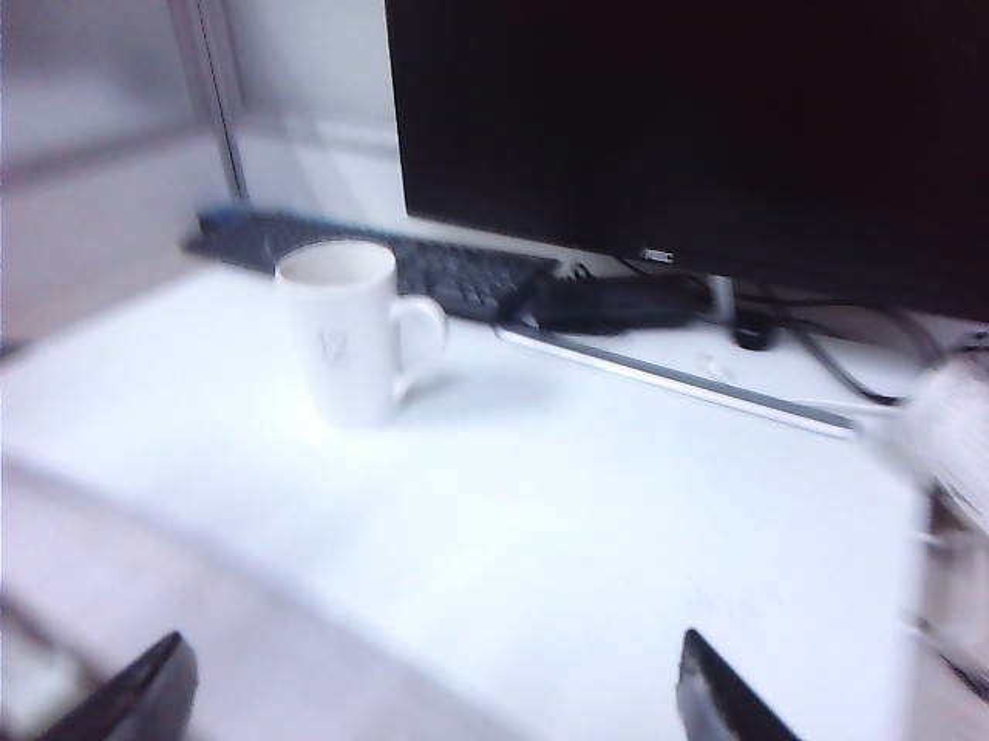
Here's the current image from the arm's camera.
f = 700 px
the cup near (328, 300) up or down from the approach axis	down
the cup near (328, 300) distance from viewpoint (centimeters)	47.5
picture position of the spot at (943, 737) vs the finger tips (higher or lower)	lower
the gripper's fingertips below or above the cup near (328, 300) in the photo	below
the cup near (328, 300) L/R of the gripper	left
